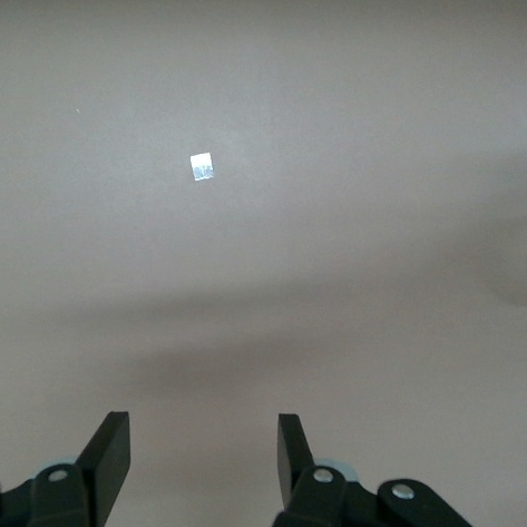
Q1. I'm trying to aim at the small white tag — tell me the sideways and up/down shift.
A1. left by 1.1 in and up by 6.4 in

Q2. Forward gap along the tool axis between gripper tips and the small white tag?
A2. 15.1 in

